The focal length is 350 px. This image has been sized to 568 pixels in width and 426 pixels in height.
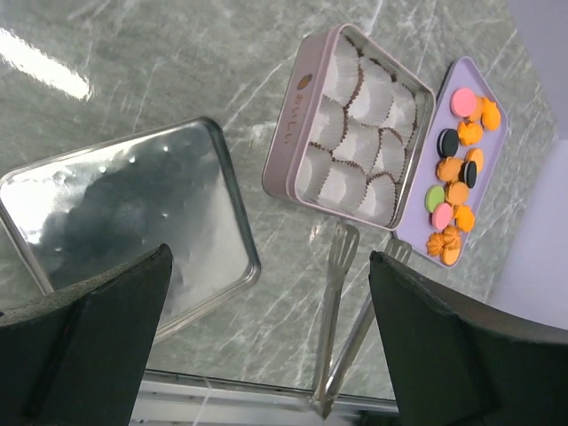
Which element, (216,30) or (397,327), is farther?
(216,30)

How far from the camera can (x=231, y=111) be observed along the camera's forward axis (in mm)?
339

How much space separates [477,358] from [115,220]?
293 millimetres

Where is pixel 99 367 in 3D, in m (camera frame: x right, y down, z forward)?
(-0.050, 0.041, 0.093)

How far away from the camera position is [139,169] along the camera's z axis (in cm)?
30.0

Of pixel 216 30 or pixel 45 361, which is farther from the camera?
pixel 216 30

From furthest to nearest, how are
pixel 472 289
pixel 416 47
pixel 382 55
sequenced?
1. pixel 472 289
2. pixel 416 47
3. pixel 382 55

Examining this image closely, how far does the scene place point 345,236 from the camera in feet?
1.52

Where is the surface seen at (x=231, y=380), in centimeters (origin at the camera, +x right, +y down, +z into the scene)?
(-6.0, 19.1, 39.9)

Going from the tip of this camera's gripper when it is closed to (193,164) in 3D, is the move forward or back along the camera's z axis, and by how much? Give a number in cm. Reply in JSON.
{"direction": "forward", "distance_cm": 17.6}

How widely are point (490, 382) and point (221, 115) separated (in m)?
0.32

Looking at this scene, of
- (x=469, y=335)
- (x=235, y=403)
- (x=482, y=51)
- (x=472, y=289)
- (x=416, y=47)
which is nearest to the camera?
(x=469, y=335)

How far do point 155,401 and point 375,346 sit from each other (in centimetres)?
34.4

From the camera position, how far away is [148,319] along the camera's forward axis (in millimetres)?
126

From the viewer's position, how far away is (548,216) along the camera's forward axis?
0.81 meters

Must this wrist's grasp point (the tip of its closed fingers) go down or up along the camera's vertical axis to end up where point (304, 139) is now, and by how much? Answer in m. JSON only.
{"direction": "up", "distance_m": 0.090}

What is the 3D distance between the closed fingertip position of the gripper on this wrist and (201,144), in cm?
20.8

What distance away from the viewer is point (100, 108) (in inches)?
10.84

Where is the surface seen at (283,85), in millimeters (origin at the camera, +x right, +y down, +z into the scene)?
(1, -138, 368)

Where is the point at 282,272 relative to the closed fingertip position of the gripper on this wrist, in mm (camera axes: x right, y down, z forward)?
(6, 51, 264)

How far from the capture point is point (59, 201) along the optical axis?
26.9 centimetres

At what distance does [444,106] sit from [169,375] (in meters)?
0.53

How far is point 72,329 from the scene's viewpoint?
81mm

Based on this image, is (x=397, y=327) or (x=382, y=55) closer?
(x=397, y=327)

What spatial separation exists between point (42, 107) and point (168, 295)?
18.9 cm

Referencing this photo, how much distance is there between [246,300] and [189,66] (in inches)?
9.73

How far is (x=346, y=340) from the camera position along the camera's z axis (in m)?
0.51
